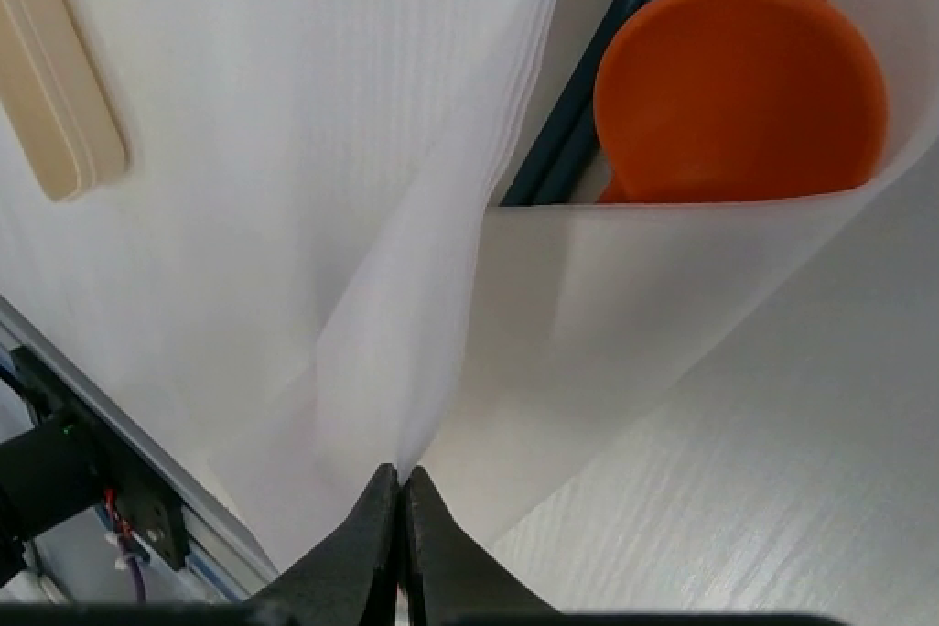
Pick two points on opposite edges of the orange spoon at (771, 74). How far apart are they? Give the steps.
Actual span ≈ 3.9 cm
Edge pixels: (598, 81), (879, 70)
Apparent span = √((879 − 598)² + (81 − 70)²) = 281 px
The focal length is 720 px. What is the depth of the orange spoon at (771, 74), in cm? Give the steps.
Depth = focal length × actual span ÷ apparent span = 720 × 3.9 ÷ 281 = 10.0 cm
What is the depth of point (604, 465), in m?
0.175
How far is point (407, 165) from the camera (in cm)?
17.7
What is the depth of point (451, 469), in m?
0.213
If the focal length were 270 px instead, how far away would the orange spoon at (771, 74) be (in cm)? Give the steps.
Depth = focal length × actual span ÷ apparent span = 270 × 3.9 ÷ 281 = 3.7 cm
